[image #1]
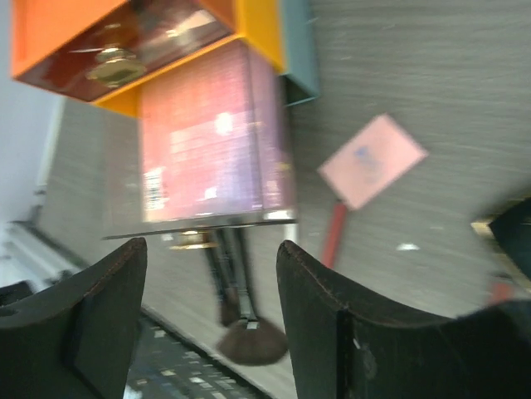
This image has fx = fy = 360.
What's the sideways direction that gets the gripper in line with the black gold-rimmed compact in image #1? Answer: Right.
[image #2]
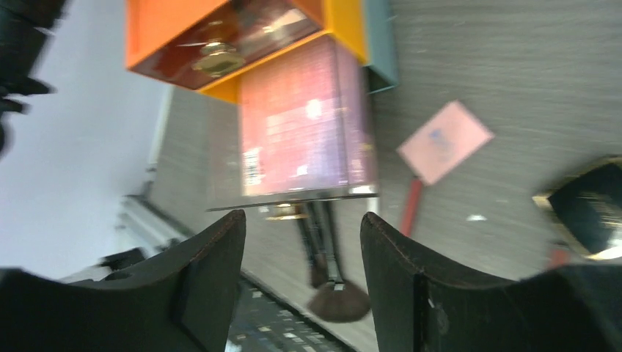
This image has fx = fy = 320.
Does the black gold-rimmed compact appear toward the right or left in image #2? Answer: Right.
